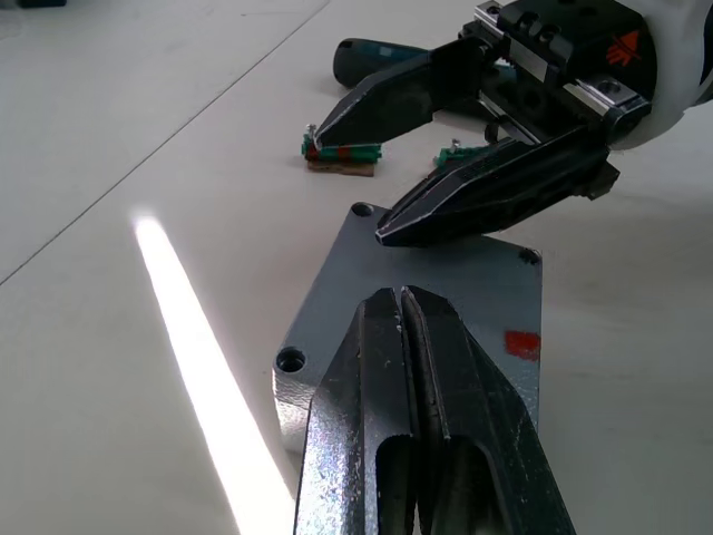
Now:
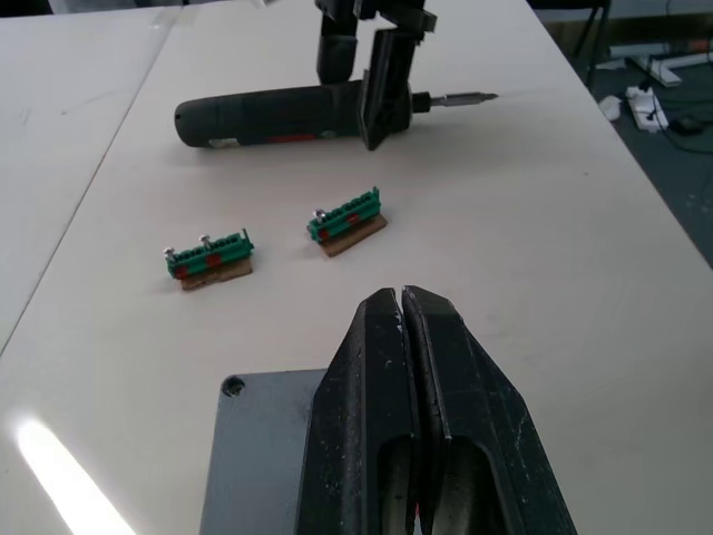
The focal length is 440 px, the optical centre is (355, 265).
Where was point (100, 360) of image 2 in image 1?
[221, 195]
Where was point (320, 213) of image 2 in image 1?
[456, 142]
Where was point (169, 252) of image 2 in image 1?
[311, 128]
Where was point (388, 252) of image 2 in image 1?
hidden
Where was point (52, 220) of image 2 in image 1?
[211, 85]
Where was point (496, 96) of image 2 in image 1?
hidden
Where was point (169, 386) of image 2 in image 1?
[275, 233]
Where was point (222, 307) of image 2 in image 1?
[338, 192]
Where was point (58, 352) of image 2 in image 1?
[188, 177]
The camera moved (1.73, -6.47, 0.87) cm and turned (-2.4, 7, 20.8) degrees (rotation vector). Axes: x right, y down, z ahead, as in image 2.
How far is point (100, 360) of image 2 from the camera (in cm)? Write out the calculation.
Match in image 1: (221, 195)
Lens distortion: small
With the camera's turn undone = (221, 195) rotated by (2.4, -7, -20.8) degrees = (139, 238)
Parallax in y = 238 − 360 = -122 px
Pixels from centre = 238 − 265 = -27 px
Depth = (focal length × move down − pixels from centre × move ahead) ÷ parallax = (440 × (-6.47) − (-27) × 0.87) ÷ (-122) = (-2846.8 − (-23.49)) ÷ (-122) = -2823.31 ÷ (-122) = 23.1 cm
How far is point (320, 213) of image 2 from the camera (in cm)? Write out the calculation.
Match in image 1: (456, 142)
Lens distortion: small
With the camera's turn undone = (456, 142) rotated by (2.4, -7, -20.8) degrees = (350, 106)
Parallax in y = 106 − 213 = -107 px
Pixels from centre = 106 − 265 = -159 px
Depth = (focal length × move down − pixels from centre × move ahead) ÷ parallax = (440 × (-6.47) − (-159) × 0.87) ÷ (-107) = (-2846.8 − (-138.33)) ÷ (-107) = -2708.47 ÷ (-107) = 25.3 cm
